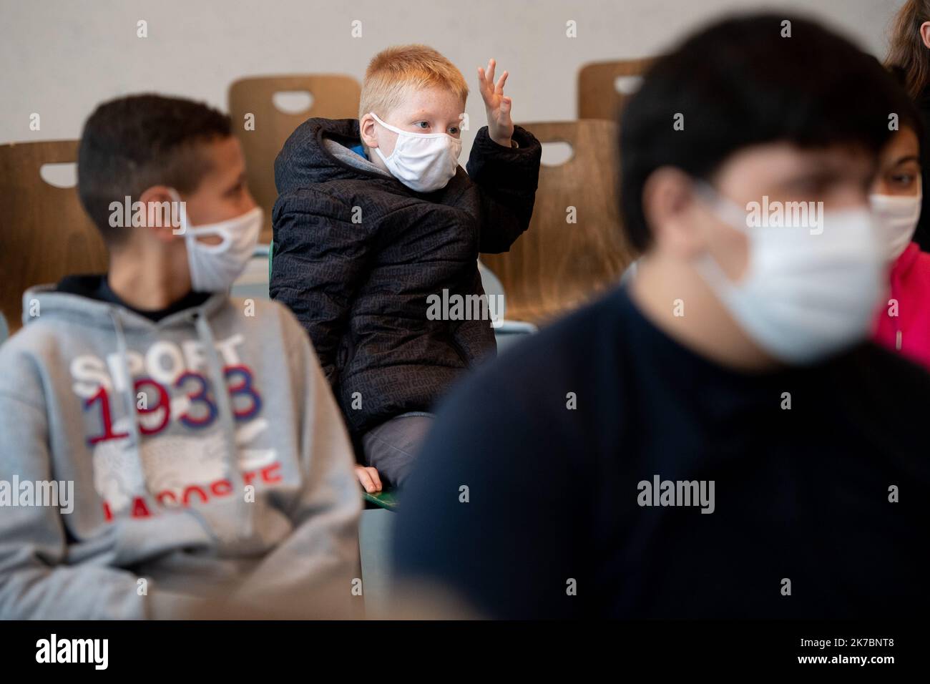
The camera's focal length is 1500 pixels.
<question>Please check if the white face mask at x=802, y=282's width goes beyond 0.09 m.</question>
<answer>yep</answer>
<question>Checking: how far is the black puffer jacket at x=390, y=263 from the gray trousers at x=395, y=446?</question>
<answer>That's roughly 0.27 m.</answer>
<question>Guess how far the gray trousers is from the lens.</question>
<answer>It's roughly 1.83 m from the lens.</answer>
